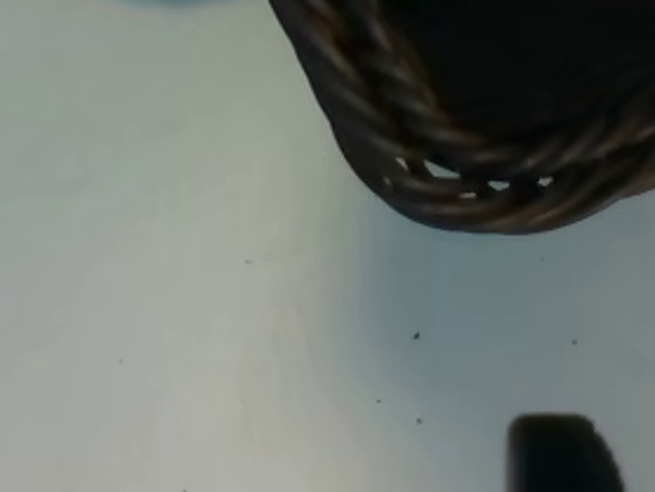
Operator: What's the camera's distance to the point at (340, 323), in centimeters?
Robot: approximately 40.3 cm
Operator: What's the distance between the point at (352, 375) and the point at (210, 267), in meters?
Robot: approximately 0.065 m
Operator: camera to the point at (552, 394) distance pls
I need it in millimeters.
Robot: approximately 443 mm
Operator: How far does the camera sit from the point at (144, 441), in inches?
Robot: approximately 15.5 in
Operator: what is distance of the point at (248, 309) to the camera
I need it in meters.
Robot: approximately 0.390 m
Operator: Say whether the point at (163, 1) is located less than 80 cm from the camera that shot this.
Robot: yes
